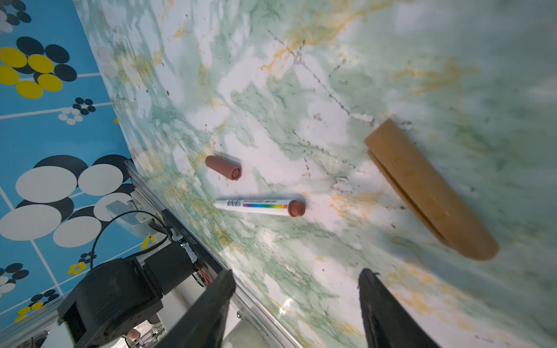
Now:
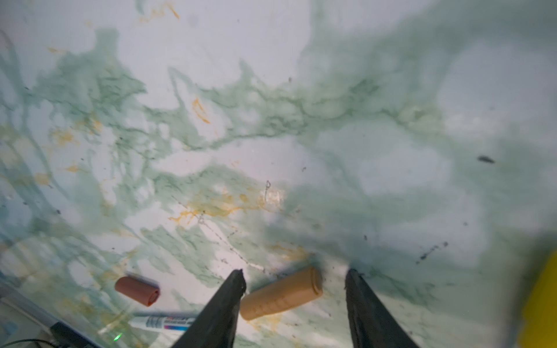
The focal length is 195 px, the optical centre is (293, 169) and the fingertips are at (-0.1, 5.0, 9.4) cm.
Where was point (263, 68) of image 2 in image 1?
out of view
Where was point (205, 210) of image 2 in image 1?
[306, 39]
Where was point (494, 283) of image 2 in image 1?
out of view
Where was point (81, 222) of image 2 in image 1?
[183, 99]
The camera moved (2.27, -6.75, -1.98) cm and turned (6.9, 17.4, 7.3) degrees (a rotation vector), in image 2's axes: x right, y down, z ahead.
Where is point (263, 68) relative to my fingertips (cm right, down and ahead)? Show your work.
Same point in image 1: out of view, so can't triangulate
Depth by eye ~ 7.7 cm
Right of the camera ~ -1.2 cm
Down from the camera ~ -3.8 cm
Offset = (right, down, depth) - fingertips = (-1.2, -3.8, 7.7) - (-0.1, 5.0, 9.4) = (-1.1, -8.8, -1.7) cm
Would closing now pinch that exact spot? no
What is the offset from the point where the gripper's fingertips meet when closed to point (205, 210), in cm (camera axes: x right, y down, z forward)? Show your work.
Same point in image 1: (306, 39)
Lens distortion: small
With the camera's turn undone = (306, 39) rotated by (-6.9, -17.4, -7.3) degrees = (232, 70)
Shift in y = 70 - 210 = -140 px
Pixels from centre = 70 - 169 = -99 px
Depth = (focal length * move down - pixels from centre * move ahead) / shift = (195 * (-6.75) - (-99) * (-1.98)) / (-140) = (-1316.25 - 196.02) / (-140) = -1512.27 / (-140) = 10.8 cm
Right of the camera = (x - centre x) * depth / focal length = (205 - 293) * 10.8 / 195 = -4.9 cm
Down from the camera = (y - centre y) * depth / focal length = (210 - 169) * 10.8 / 195 = 2.3 cm
Offset = (right, down, depth) - fingertips = (-4.9, 2.3, 10.8) - (-0.1, 5.0, 9.4) = (-4.8, -2.7, 1.4) cm
Would closing now pinch that exact spot? no
